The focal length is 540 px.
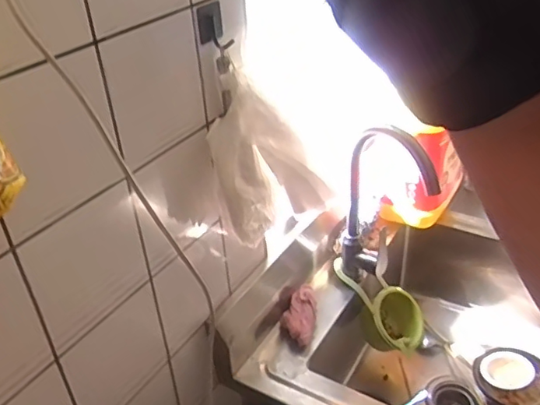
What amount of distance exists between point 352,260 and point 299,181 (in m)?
0.33

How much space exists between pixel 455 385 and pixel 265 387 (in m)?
0.42

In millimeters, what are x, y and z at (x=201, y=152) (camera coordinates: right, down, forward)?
(-93, -68, 735)

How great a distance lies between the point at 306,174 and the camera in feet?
2.21

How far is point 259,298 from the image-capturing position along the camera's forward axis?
4.688 feet

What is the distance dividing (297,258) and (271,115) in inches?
18.79

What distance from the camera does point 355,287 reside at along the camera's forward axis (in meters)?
0.99

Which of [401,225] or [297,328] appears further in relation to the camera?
[401,225]

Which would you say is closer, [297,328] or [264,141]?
[264,141]

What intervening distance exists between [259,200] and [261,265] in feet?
0.74

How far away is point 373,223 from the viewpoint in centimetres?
106.6

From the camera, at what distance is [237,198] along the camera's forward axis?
0.70 metres

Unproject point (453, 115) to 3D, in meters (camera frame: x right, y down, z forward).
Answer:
(0.087, -0.041, 0.260)

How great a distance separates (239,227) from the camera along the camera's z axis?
72.6 centimetres

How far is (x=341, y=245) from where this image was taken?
1.01 metres

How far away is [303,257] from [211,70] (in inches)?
20.00

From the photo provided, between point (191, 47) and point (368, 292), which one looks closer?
point (191, 47)

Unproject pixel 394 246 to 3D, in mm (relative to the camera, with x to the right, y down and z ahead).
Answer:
(276, 98, 1212)

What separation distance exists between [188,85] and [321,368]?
0.89 m

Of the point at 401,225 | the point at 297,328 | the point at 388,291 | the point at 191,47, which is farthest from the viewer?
the point at 401,225

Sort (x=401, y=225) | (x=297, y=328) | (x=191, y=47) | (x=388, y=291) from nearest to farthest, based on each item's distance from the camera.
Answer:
(x=191, y=47) → (x=297, y=328) → (x=388, y=291) → (x=401, y=225)

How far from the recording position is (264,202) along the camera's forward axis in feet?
2.42

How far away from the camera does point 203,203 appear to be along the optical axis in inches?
30.63
